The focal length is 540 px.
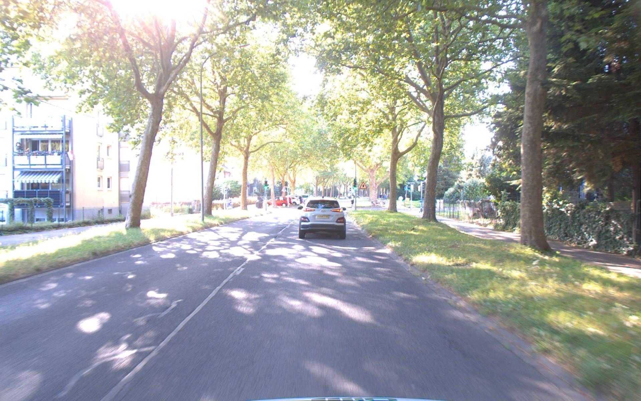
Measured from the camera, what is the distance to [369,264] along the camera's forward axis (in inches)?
497

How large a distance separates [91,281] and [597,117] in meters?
14.0

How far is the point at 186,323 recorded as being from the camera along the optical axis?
6.57 m

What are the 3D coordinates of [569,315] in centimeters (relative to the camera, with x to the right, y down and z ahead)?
(282, 130, 623)

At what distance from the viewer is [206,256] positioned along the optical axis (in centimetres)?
1408

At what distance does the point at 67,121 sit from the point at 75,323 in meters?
39.6

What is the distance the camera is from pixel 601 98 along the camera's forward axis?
15583mm

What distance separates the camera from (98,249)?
13810 millimetres

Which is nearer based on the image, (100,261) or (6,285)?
(6,285)

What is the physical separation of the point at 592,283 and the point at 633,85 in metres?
8.80

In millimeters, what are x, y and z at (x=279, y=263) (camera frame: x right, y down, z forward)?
(-1080, 1473, 12623)

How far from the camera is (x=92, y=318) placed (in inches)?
266

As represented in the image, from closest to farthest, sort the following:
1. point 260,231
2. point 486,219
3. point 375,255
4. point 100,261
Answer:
1. point 100,261
2. point 375,255
3. point 260,231
4. point 486,219

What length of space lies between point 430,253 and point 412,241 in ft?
11.2

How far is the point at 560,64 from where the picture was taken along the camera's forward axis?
15415 mm

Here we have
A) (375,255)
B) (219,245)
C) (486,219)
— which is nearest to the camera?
(375,255)

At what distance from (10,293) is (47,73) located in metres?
20.5

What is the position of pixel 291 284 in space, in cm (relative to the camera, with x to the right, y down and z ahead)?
(-62, 148, 960)

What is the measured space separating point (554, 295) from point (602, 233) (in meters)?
15.6

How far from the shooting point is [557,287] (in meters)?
8.08

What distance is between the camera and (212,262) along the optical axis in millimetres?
12649

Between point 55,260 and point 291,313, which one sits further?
point 55,260

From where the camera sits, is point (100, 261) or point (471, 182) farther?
point (471, 182)
